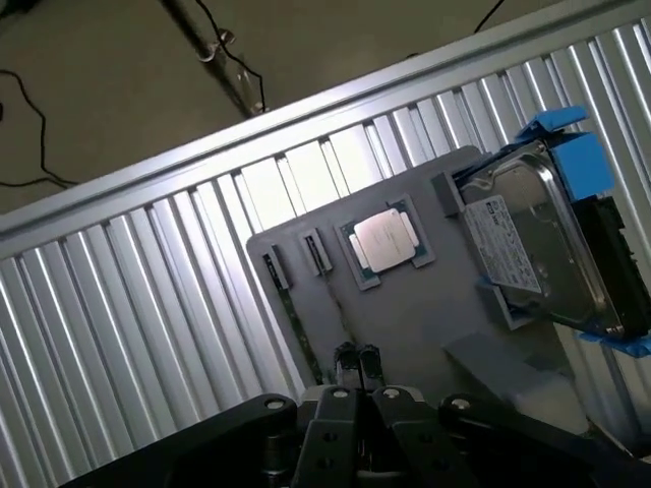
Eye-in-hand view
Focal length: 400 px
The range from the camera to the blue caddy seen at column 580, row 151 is 0.173 m.
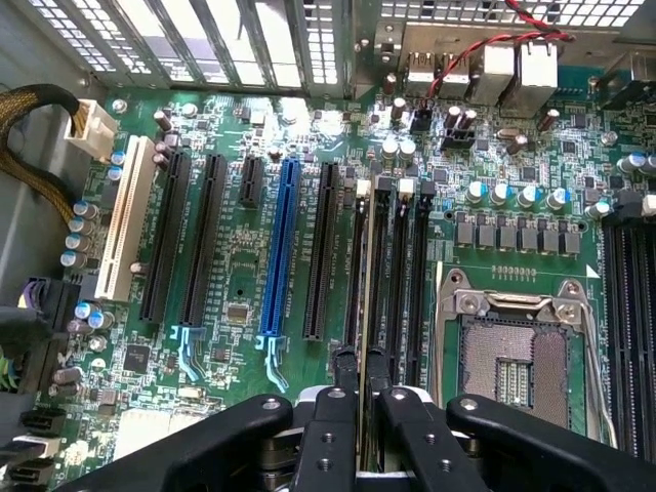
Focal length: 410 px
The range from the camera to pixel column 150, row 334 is 0.203 m.
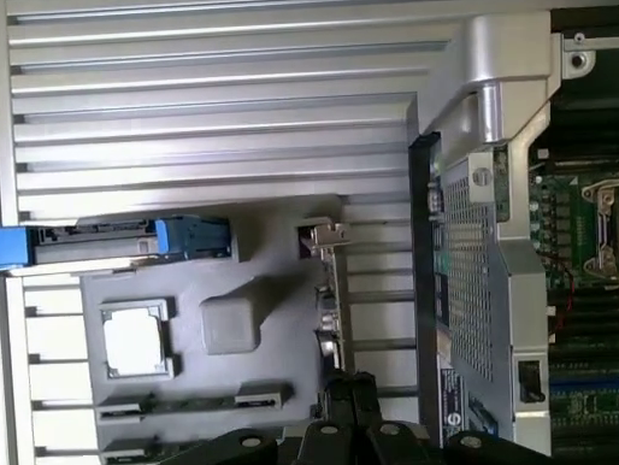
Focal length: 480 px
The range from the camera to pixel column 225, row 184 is 0.389 m.
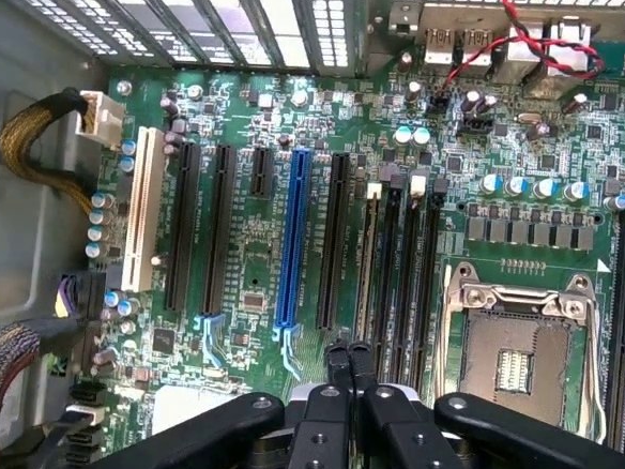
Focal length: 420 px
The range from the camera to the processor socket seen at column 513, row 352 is 0.207 m.
